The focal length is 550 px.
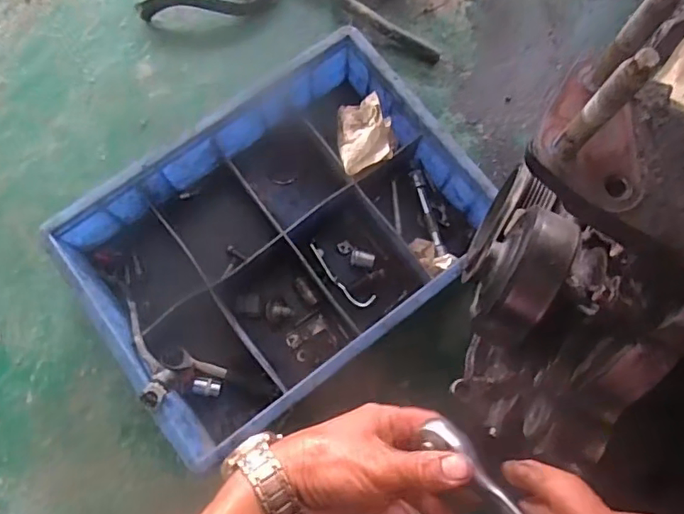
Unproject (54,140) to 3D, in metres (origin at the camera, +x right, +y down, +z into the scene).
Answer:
(-0.377, -0.153, 0.723)

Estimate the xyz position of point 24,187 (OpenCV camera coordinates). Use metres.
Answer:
(-0.405, -0.089, 0.703)

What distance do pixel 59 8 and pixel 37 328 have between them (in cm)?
44.5

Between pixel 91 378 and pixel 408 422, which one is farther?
pixel 91 378

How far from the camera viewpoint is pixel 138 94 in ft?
2.42

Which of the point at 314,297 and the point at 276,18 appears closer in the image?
the point at 314,297

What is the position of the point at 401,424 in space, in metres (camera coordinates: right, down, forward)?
(0.039, 0.110, 0.360)

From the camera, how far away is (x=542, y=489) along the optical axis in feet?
0.95

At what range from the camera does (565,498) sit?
276mm

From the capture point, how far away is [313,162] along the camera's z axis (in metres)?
0.72

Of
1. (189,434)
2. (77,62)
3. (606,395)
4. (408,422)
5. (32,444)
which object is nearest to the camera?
(606,395)

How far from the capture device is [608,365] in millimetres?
299

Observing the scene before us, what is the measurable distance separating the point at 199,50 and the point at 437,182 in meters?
0.37

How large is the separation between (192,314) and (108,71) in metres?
0.36

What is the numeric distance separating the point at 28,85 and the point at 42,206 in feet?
0.59

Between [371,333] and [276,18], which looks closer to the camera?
[371,333]

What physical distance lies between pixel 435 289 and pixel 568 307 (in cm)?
26.8

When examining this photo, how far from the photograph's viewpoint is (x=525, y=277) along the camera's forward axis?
31.4cm

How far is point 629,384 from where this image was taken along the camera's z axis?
0.978 ft

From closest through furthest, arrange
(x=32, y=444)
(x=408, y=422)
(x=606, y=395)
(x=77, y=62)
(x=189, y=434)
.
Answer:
(x=606, y=395) < (x=408, y=422) < (x=189, y=434) < (x=32, y=444) < (x=77, y=62)

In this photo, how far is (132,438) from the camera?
645 millimetres

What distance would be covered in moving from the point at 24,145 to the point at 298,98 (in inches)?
14.43

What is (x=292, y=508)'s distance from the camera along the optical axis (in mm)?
307
